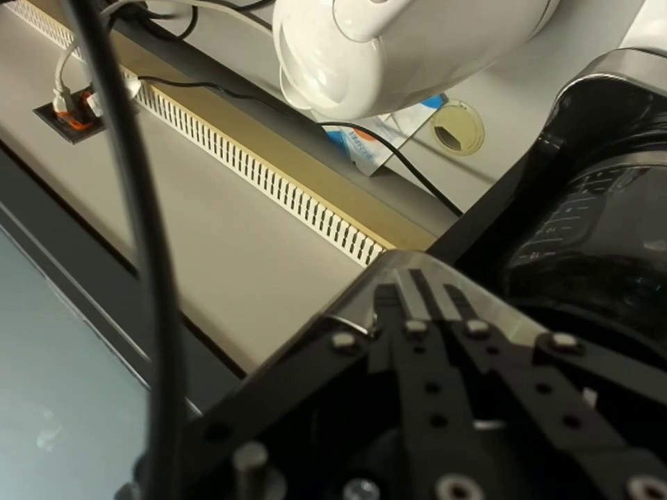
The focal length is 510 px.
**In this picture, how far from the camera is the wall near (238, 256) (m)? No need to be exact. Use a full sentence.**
From the viewpoint of this photo, the wall near (238, 256) is 0.64 metres away.

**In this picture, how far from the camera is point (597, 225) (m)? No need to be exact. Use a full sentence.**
From the viewpoint of this photo, point (597, 225) is 0.25 metres away.

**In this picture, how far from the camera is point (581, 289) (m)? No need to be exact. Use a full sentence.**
From the viewpoint of this photo, point (581, 289) is 0.23 metres away.

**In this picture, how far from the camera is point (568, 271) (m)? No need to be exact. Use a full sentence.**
From the viewpoint of this photo, point (568, 271) is 0.24 metres away.

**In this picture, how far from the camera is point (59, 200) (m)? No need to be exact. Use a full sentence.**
From the viewpoint of this photo, point (59, 200) is 0.70 metres away.

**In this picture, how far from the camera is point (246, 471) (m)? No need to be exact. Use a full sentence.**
From the viewpoint of this photo, point (246, 471) is 0.08 metres away.

